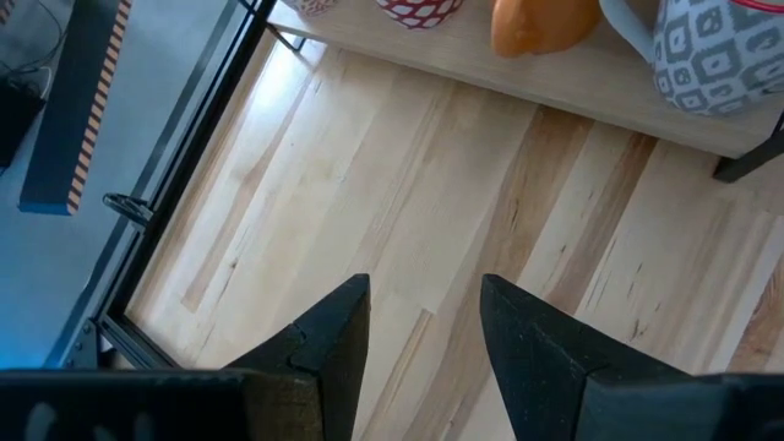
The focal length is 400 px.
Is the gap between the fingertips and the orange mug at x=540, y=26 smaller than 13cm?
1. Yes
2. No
2
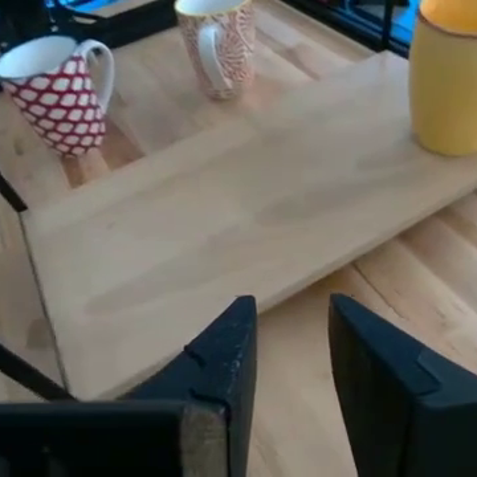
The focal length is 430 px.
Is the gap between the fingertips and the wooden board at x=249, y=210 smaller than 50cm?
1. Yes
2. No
1
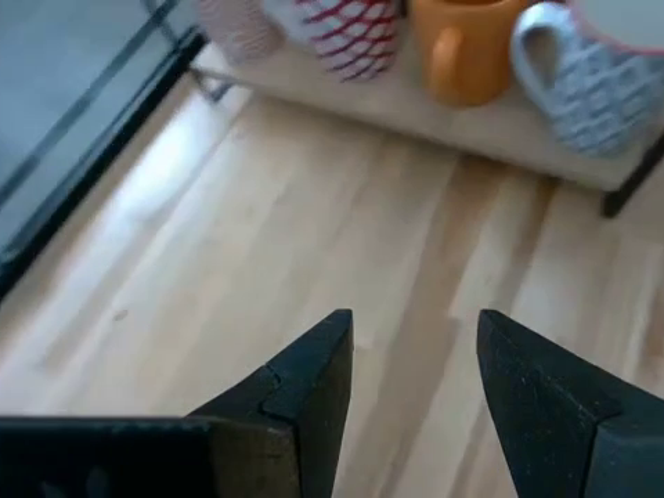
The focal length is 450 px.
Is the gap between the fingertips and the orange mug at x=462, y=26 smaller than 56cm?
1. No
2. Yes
2
